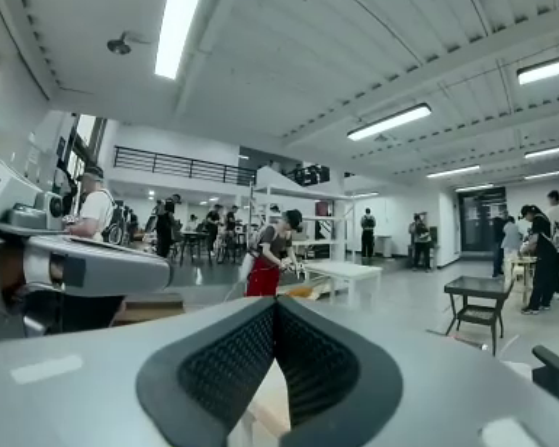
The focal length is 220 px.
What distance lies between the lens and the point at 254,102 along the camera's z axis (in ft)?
8.900

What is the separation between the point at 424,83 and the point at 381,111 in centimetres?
103.7

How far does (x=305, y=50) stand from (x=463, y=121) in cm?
288.4

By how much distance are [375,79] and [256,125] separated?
2.015 metres

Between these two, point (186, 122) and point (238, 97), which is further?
point (186, 122)

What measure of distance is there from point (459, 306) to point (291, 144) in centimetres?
383.5

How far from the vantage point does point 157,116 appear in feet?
9.449

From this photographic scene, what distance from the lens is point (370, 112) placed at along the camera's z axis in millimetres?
2817

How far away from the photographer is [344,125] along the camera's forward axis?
3.291 m

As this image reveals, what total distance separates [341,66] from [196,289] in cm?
364.9

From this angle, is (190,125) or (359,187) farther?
(359,187)

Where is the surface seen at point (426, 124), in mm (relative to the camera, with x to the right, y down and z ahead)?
(2407, -1552, 2965)

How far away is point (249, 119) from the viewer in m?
3.236

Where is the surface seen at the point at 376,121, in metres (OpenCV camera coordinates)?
(1.256, -1.282, 2.487)

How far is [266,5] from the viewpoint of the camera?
1.221 metres

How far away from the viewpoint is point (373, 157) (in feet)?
14.876

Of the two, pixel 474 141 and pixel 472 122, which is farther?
pixel 474 141

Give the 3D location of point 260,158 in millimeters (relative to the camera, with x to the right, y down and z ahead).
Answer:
(-515, -1745, 5766)

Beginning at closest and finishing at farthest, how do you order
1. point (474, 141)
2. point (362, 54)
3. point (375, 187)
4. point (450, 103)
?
point (362, 54) → point (450, 103) → point (474, 141) → point (375, 187)

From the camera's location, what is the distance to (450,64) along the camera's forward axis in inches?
57.13

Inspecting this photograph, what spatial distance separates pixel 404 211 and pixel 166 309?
5.940 meters

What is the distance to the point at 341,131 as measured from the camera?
3.525 m

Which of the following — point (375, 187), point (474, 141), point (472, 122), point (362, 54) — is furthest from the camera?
point (375, 187)
